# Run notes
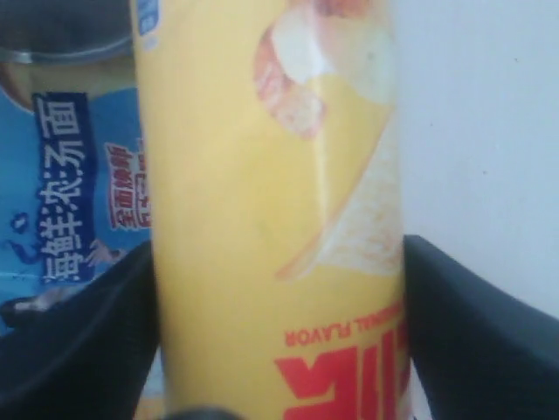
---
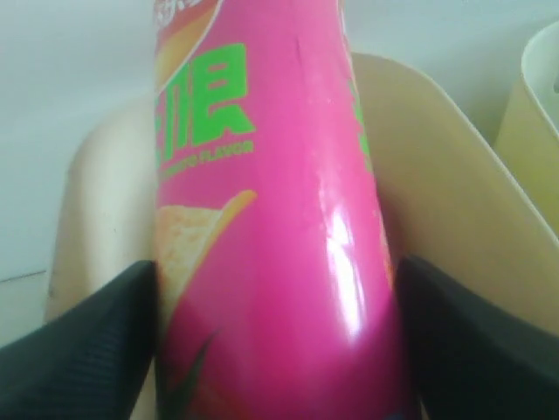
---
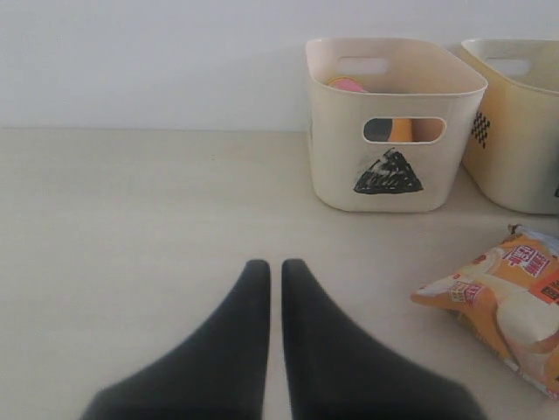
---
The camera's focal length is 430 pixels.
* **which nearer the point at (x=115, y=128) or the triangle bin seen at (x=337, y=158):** triangle bin seen at (x=337, y=158)
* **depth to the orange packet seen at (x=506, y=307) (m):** 0.307
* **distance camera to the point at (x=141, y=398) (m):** 0.059
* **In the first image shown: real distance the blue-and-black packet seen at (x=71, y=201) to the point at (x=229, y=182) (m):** 0.118
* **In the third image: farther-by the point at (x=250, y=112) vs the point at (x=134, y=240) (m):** 0.233
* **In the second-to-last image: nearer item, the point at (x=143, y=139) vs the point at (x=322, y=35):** point at (x=322, y=35)
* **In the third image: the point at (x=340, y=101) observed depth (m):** 0.415
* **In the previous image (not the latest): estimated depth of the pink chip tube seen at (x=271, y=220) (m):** 0.090
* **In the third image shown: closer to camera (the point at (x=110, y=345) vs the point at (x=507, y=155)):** point at (x=110, y=345)
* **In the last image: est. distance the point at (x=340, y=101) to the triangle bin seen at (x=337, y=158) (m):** 0.064
